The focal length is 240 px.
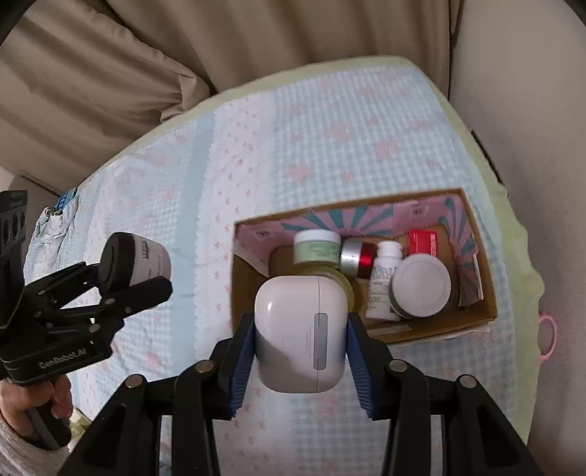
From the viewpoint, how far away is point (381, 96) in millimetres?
462

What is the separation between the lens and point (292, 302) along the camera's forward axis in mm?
116

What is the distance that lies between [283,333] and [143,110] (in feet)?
3.204

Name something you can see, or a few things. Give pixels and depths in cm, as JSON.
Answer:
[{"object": "white rounded case", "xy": [300, 337], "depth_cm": 11.1}, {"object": "small white bottle", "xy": [383, 281], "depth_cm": 29.0}, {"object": "red carton", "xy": [421, 241], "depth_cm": 29.1}, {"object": "green label", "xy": [317, 247], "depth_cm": 32.2}, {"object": "white lidded jar", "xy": [421, 286], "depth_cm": 22.4}, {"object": "open cardboard box", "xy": [485, 265], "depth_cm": 21.2}]

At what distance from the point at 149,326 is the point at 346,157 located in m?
0.526

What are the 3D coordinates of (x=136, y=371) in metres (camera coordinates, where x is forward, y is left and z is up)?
(0.398, 0.352, -0.289)

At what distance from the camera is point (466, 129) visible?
39.0 centimetres

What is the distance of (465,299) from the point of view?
25.8 cm

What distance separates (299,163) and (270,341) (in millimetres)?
394

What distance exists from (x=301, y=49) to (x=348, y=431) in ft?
3.130

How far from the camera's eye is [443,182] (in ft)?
1.161

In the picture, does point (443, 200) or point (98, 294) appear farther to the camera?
point (98, 294)

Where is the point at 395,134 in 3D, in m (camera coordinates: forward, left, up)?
(0.413, -0.197, 0.203)

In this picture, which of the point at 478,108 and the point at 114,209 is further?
the point at 114,209

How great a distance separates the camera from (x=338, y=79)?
0.522 metres

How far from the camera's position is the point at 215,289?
41.4cm

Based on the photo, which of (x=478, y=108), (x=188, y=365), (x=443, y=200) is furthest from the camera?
(x=478, y=108)

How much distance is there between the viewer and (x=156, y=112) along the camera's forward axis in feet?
2.483
